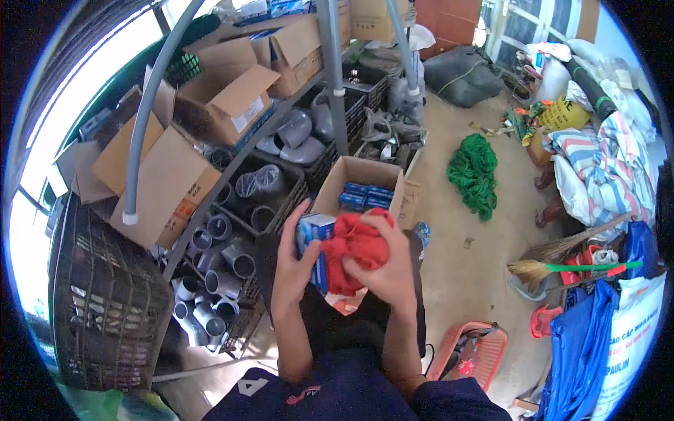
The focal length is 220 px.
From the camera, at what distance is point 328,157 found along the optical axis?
1025 millimetres

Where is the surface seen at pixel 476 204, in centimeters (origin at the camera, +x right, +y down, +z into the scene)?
(81.9, -6.0, 114.8)

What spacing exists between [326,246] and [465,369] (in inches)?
43.78

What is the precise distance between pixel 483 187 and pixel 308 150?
105.8 centimetres

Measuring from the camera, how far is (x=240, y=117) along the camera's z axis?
412mm

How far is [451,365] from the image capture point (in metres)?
0.83

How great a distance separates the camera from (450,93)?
1.50 m

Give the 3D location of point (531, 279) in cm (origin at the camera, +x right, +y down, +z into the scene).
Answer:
(118.5, 40.9, 92.7)

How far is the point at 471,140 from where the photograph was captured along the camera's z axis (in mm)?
1278

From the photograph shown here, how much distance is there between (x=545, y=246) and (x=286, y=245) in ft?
5.33

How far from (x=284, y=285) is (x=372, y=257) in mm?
135

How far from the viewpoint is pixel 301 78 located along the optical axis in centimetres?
52.9

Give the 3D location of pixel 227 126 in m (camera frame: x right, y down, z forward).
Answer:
(-0.251, -0.190, 0.393)

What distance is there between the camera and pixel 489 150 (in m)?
1.24

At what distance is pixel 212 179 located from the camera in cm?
41.9

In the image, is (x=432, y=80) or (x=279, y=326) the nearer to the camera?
(x=279, y=326)

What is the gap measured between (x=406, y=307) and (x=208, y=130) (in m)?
0.49

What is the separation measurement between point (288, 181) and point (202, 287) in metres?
0.65

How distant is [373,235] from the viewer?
267 millimetres
